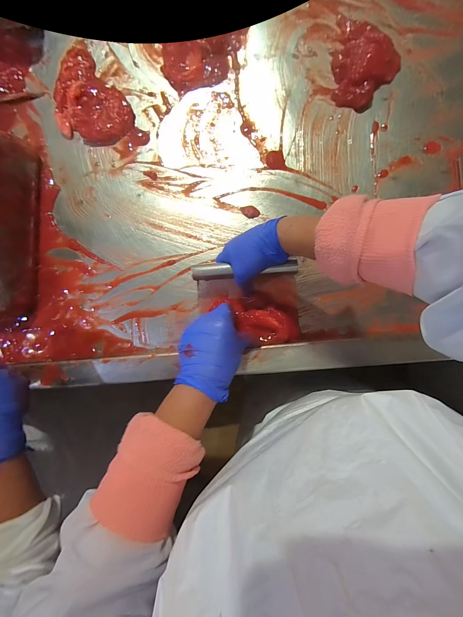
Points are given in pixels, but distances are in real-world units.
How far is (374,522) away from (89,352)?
41.7cm

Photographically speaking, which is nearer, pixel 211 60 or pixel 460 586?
pixel 460 586

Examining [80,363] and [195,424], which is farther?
[80,363]

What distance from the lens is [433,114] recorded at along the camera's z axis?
0.442m

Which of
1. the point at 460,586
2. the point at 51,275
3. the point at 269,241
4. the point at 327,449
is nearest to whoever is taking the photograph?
the point at 460,586

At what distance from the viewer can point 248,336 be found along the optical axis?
37.3 cm

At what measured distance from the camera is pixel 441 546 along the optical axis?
97 millimetres

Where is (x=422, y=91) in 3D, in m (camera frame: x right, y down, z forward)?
(0.325, -0.369, 0.444)

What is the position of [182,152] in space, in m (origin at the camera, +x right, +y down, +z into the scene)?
(-0.084, -0.266, 0.445)

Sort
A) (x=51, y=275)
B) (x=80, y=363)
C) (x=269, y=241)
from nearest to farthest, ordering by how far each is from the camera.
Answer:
(x=269, y=241), (x=80, y=363), (x=51, y=275)

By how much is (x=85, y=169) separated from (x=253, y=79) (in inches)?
12.85

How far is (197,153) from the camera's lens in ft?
1.457

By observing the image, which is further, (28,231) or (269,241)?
(28,231)

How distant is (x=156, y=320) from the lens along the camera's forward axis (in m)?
0.418

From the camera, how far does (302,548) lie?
0.122m

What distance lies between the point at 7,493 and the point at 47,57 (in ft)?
2.229

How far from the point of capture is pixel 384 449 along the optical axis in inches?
5.93

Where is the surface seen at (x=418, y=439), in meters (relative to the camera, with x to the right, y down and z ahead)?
(0.112, 0.078, 0.156)

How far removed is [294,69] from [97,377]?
60.0 centimetres

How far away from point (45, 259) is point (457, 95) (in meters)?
0.744

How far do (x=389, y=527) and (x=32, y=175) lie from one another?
0.589 metres

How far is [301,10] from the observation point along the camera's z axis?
0.456 meters

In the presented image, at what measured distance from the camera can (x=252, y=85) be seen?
444mm
